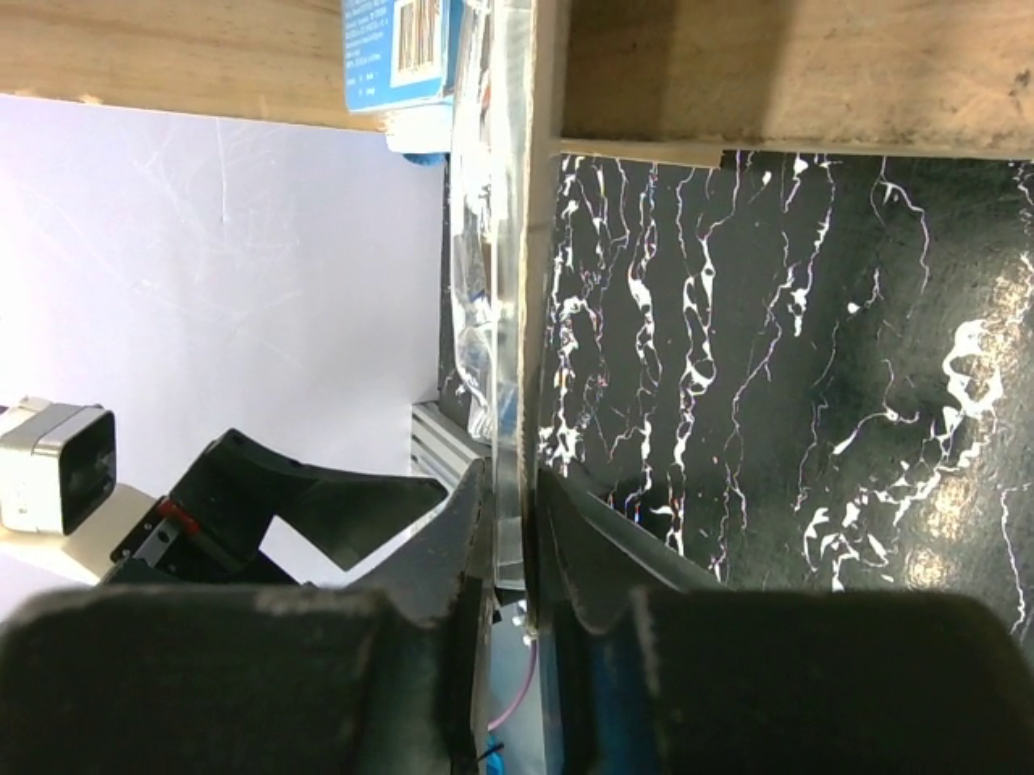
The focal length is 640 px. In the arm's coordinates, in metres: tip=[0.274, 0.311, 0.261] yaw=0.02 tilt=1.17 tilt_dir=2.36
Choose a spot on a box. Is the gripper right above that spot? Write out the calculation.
Box: at (399, 41)
Spot straight below the gripper: (992, 392)
Offset right in the image ≈ -0.074 m
Offset up in the image ≈ 0.120 m
Image right, in the arm's axes = (cos(yaw), sin(yaw)) = (cos(0.02), sin(0.02)) = (1.000, 0.020)
Image up, in the arm's axes = (-sin(yaw), cos(yaw)) = (-0.020, 1.000)
Move = offset right × image right + offset up × image up = -0.074 × (1.000, 0.020) + 0.120 × (-0.020, 1.000) = (-0.076, 0.119) m
Goal = tip + move = (0.274, 0.311) + (-0.076, 0.119) = (0.198, 0.430) m
Distance to move = √((-0.076)² + 0.119²) = 0.141 m
Lined up (within 0.02 m)? 0.141 ≥ 0.02, so no
